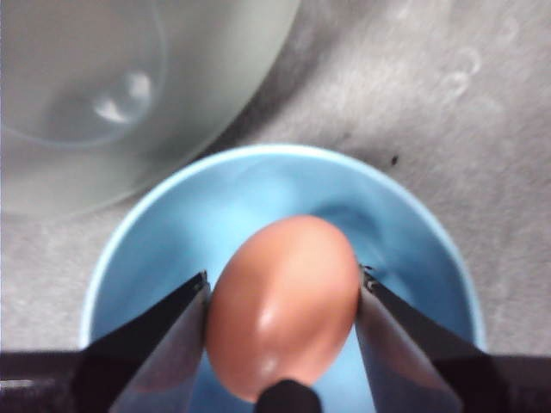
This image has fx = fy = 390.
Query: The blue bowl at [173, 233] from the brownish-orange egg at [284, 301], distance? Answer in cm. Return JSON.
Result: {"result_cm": 5.5}
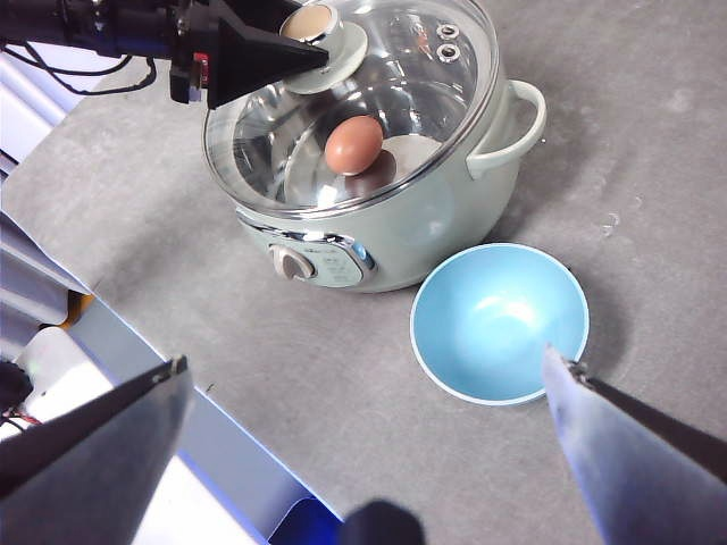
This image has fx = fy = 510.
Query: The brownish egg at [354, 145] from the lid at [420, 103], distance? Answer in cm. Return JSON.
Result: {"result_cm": 9.0}
